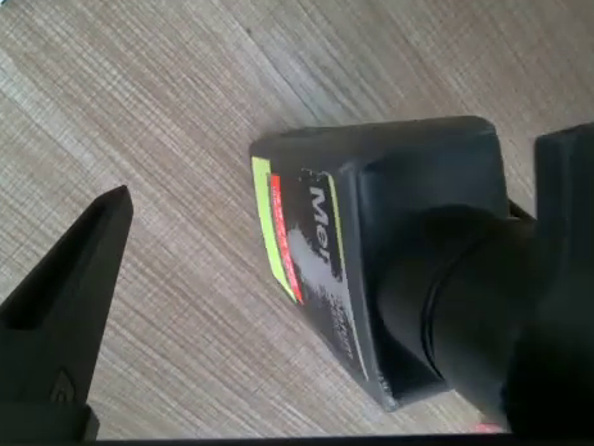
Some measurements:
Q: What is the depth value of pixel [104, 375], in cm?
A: I'd estimate 18.0 cm.
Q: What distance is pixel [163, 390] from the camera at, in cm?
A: Depth: 18.8 cm.
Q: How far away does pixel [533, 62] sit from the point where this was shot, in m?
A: 0.191 m.
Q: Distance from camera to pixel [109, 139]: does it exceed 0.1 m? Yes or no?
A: yes
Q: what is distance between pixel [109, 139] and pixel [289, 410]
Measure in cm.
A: Somewhere around 15.1 cm.
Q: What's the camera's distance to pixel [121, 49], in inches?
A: The camera is 6.0 in from pixel [121, 49].
